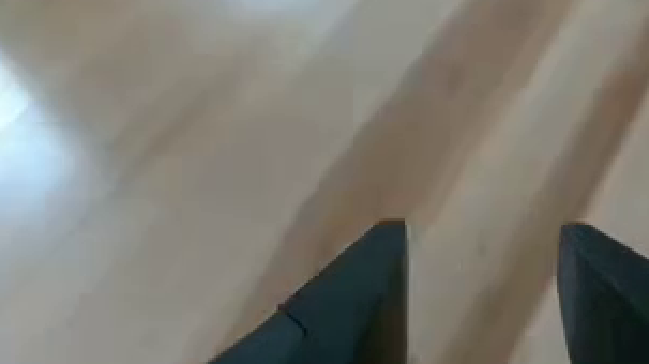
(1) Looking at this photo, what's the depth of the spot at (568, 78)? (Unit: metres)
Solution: 0.256 m.
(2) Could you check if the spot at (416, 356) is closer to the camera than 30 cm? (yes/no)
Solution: Yes.
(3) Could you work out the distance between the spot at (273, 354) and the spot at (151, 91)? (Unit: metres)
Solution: 0.248 m.
